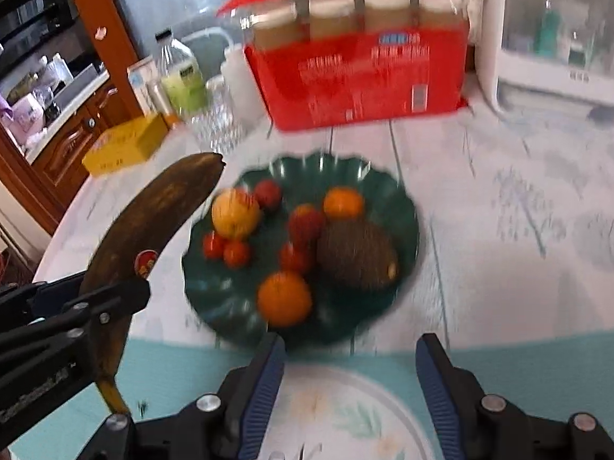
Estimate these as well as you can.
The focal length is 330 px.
[request] If this image were shown on a transparent display and viewed from its back, is the brown scaly fruit seen at (355,251) to the left or right of the banana?
[reply] left
[request] If the banana slid into the brown scaly fruit seen at (355,251), which way would the brown scaly fruit seen at (355,251) get knocked from the camera's view, right or left?
[reply] right
[request] Is `depth(the banana) - depth(the brown scaly fruit seen at (355,251))` positive or negative?
[reply] negative
